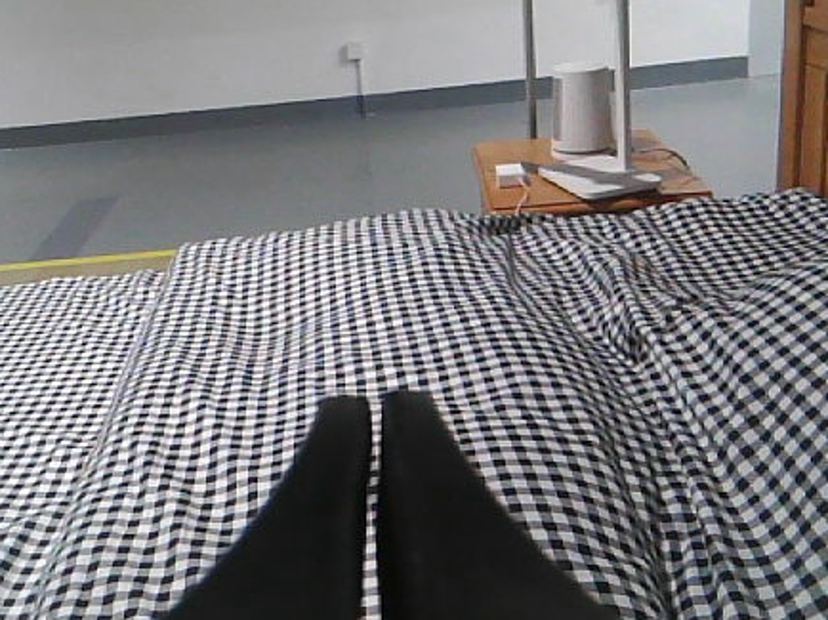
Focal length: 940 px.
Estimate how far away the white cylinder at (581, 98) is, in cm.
190.1
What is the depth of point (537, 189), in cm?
177.9
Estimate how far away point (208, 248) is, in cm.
145.5
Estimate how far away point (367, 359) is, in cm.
101.6
